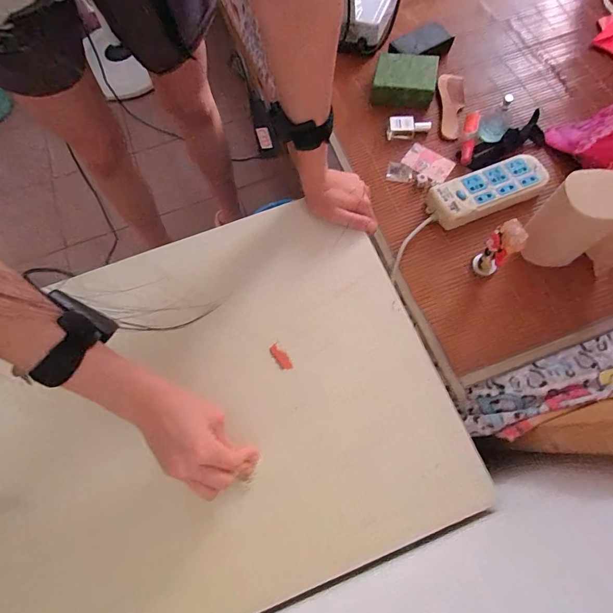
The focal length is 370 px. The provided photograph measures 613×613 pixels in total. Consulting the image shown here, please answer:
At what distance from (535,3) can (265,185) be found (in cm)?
76.4

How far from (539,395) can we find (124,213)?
96.7 cm

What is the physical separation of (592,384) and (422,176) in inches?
16.52

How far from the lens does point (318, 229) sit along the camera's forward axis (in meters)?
0.55

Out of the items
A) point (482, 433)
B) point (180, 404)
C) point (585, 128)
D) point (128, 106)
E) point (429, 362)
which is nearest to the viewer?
point (180, 404)

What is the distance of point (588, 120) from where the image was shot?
2.167 feet

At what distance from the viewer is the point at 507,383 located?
533mm

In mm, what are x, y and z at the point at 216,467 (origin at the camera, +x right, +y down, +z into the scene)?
(-89, 158, 361)

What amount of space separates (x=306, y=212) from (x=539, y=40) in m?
0.71

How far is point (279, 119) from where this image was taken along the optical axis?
444mm

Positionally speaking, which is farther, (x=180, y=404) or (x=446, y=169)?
(x=446, y=169)

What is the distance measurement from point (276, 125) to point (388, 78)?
39.7 cm

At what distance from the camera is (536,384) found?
0.52 m

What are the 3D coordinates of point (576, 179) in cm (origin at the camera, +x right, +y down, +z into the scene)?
(38.0, -17.9, 51.7)

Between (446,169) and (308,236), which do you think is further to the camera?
(446,169)

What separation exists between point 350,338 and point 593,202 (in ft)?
1.25

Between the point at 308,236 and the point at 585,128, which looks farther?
the point at 585,128

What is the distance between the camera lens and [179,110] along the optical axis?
3.187ft

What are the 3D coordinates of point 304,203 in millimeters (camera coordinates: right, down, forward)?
(-3, -154, 550)

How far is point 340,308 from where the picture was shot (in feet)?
1.76

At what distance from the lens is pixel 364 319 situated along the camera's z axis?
52.1 centimetres

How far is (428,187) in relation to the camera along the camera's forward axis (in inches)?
25.88

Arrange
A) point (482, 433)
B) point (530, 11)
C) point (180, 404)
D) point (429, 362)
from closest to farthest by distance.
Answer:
point (180, 404), point (429, 362), point (482, 433), point (530, 11)
